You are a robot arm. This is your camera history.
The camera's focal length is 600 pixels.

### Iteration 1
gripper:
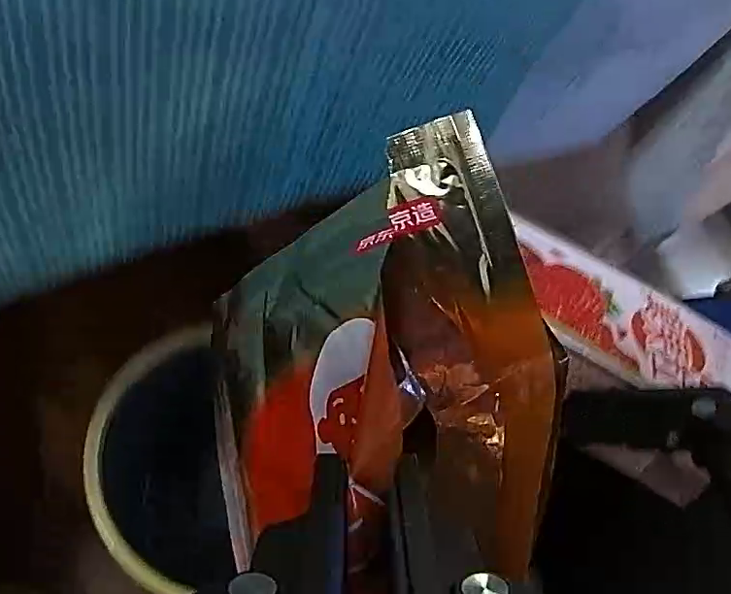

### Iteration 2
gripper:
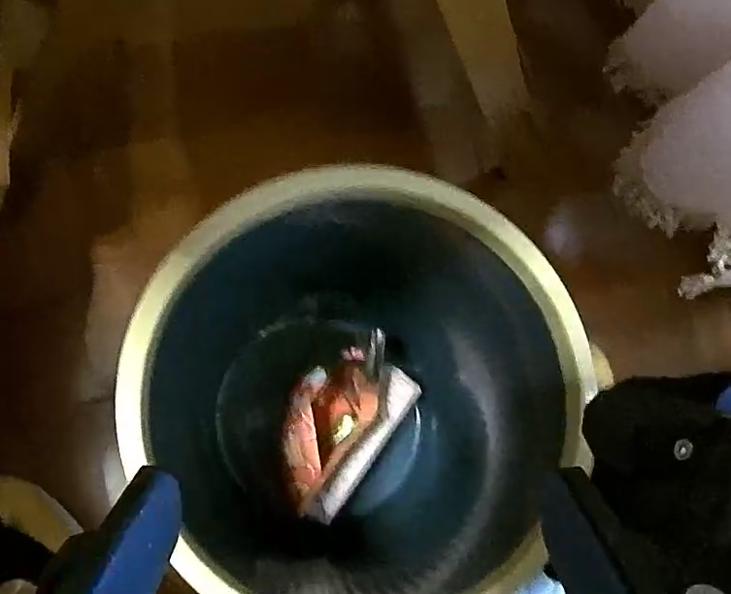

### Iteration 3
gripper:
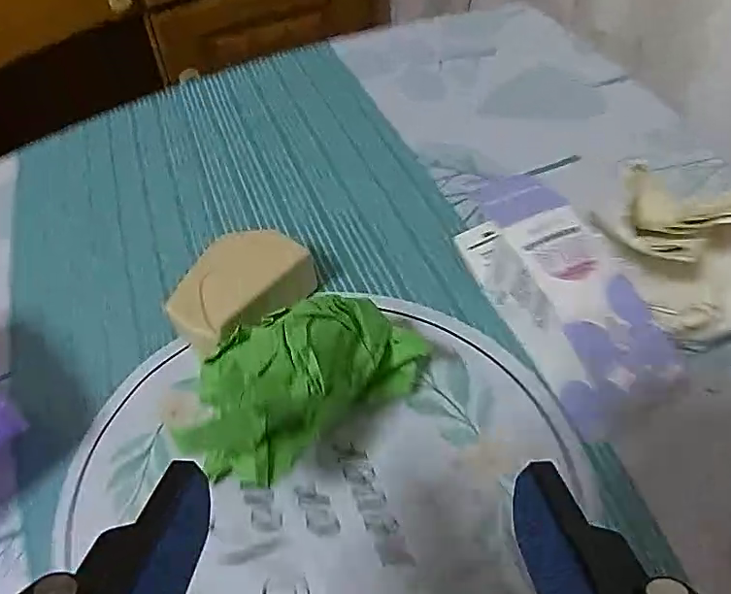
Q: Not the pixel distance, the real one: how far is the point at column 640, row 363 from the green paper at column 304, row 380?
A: 4.5 inches.
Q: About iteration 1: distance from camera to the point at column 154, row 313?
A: 29.3 inches.
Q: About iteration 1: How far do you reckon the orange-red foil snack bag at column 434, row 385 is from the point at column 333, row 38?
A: 4.0 inches.
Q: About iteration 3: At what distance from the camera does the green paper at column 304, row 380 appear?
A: 7.1 inches.
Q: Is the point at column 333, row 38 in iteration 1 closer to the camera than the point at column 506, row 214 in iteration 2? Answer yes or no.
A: Yes.
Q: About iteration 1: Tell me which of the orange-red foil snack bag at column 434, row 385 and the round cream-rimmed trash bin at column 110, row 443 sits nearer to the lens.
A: The orange-red foil snack bag.
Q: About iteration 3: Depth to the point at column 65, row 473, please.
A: 8.4 inches.
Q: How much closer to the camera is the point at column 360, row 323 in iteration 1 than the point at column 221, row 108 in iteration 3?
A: 8.9 inches.
